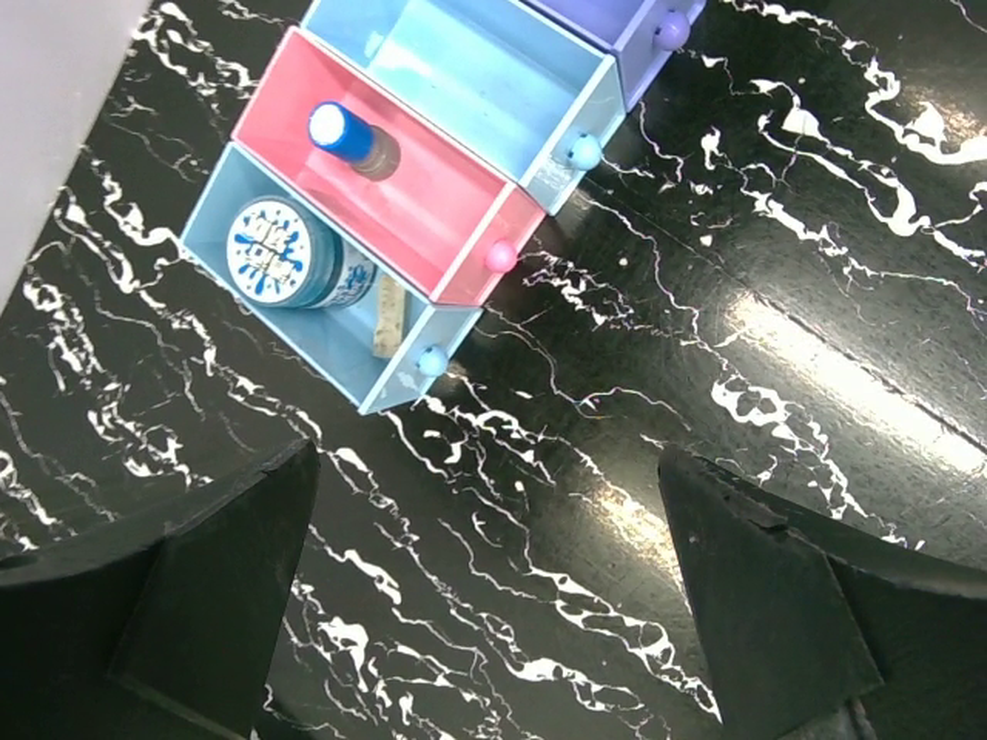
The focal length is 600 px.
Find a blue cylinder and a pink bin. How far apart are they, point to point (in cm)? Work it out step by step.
Blue cylinder: pixel (336, 130), depth: about 33.8 cm
Pink bin: pixel (448, 219), depth: about 38.9 cm
Difference across the image: about 7.0 cm
Depth difference = 38.9 - 33.8 = 5.1 cm
Distance = sqrt(difference across the image^2 + depth difference^2) = sqrt(7.0^2 + 5.1^2) = 8.7 cm
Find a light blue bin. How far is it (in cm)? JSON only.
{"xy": [333, 338], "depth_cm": 38.8}
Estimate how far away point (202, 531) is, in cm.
9.1
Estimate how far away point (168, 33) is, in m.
0.450
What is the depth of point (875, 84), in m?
0.321
